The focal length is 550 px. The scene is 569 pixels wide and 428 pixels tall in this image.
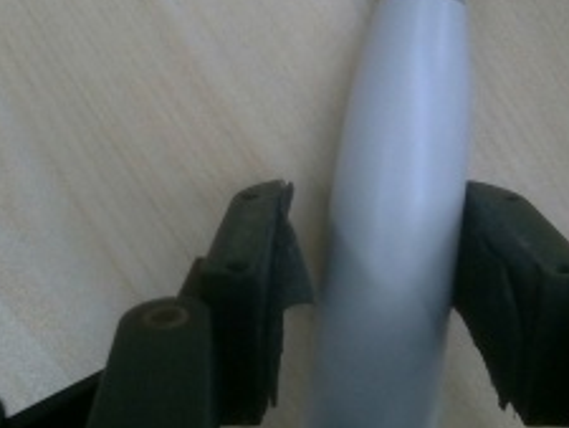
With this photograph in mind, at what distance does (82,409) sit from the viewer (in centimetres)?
6.7

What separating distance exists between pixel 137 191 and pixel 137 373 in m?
0.061

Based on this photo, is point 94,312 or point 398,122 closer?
point 398,122

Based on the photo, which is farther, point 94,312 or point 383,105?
point 94,312

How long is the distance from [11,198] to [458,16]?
0.311 ft

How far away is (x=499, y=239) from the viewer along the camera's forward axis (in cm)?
7.9

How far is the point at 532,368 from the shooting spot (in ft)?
0.228

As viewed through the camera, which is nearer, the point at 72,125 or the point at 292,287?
the point at 292,287

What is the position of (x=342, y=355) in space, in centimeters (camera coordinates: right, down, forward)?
(0.9, 2.3, 8.9)

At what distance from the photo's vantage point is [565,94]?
116 millimetres

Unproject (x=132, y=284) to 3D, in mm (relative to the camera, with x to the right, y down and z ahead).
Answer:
(-31, 14, 116)

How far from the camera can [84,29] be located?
11.1 cm

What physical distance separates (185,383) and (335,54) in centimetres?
7.8

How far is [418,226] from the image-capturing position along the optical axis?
8.5 centimetres

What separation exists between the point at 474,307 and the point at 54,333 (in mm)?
83

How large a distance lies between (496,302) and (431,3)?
0.188 ft

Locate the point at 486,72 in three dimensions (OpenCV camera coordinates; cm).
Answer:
(4.4, -3.1, 11.5)

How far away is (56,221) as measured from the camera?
4.50 inches

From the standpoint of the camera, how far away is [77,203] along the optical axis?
11.4cm

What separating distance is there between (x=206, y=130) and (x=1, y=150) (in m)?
0.040

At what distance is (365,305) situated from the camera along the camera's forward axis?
0.087 m
